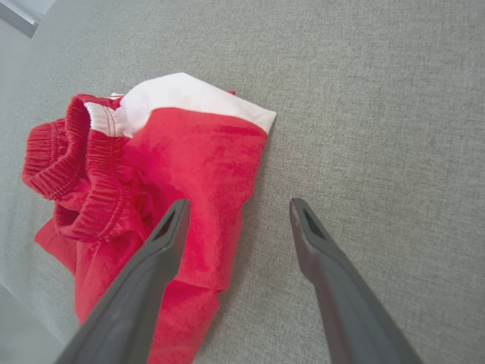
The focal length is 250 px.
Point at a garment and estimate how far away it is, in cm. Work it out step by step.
Pixel: (161, 175)
Edge pixels: (22, 179), (238, 238)
Apparent size = sqrt((238 - 22)^2 + (238 - 179)^2) = 224 px
True size ≈ 13.6 cm
Depth = focal length * true size / apparent size = 250 * 13.6 / 224 = 15.2 cm
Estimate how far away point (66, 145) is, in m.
0.163
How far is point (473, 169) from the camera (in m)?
0.113
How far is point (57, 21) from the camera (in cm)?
36.3
